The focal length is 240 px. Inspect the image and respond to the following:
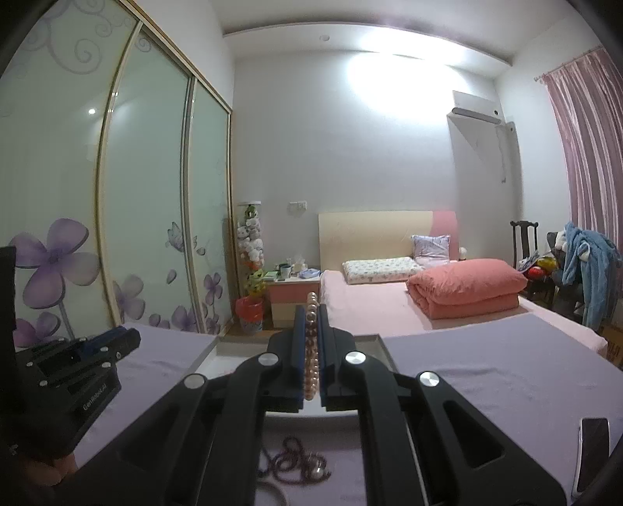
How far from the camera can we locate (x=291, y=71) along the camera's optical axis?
2.12 m

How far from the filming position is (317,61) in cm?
208.1

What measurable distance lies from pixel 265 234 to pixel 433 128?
2.18 metres

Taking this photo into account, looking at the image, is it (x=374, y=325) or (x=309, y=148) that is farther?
(x=309, y=148)

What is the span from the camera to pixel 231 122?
222.6 cm

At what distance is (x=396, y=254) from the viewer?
2.24 meters

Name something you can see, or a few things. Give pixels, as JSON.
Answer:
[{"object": "pink pearl strand", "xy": [312, 343]}]

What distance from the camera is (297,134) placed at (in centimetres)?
222.4

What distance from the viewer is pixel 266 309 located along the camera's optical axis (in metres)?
2.21

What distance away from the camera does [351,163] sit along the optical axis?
7.349ft

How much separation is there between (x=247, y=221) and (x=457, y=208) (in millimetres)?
2195

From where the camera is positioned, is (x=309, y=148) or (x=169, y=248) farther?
(x=309, y=148)

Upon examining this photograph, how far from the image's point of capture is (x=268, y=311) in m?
2.21

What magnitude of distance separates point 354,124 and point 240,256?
1.76 m

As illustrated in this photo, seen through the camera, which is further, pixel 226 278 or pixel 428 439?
pixel 226 278

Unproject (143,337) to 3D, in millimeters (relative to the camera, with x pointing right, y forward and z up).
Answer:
(-419, 463, -209)

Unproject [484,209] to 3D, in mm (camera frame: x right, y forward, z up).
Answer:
(2015, 2205, 514)

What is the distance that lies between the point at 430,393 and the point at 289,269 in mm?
2145
